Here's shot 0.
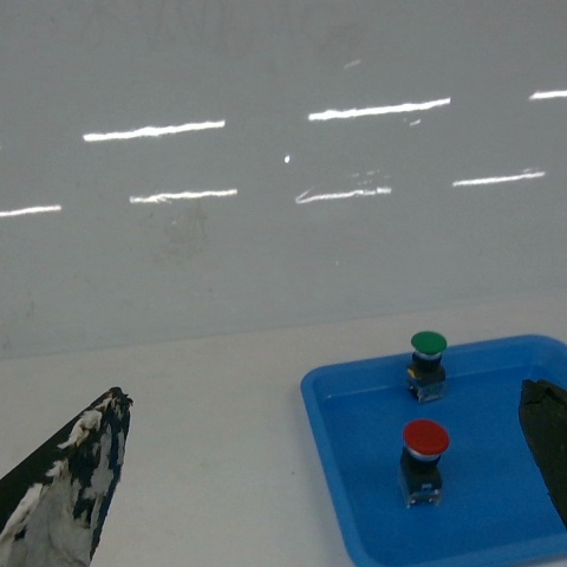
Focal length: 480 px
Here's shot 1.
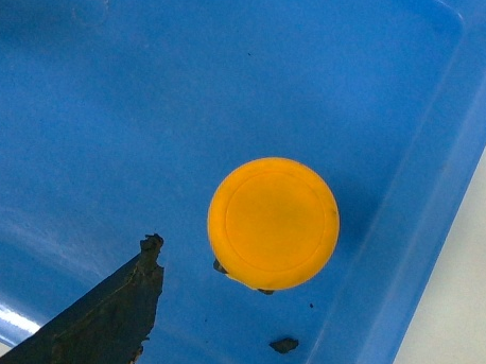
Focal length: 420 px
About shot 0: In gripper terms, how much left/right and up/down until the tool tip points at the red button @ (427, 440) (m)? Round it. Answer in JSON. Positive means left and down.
{"left_m": -0.11, "down_m": 0.23}
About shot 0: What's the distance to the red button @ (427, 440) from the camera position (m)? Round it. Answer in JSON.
{"answer_m": 0.39}
